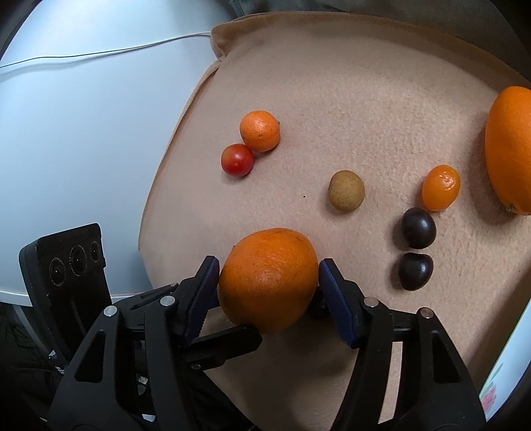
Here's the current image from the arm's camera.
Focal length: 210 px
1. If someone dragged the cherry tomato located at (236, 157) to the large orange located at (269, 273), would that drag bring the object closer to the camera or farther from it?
closer
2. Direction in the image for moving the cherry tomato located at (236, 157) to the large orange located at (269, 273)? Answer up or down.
down
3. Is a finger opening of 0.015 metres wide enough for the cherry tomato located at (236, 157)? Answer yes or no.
No.
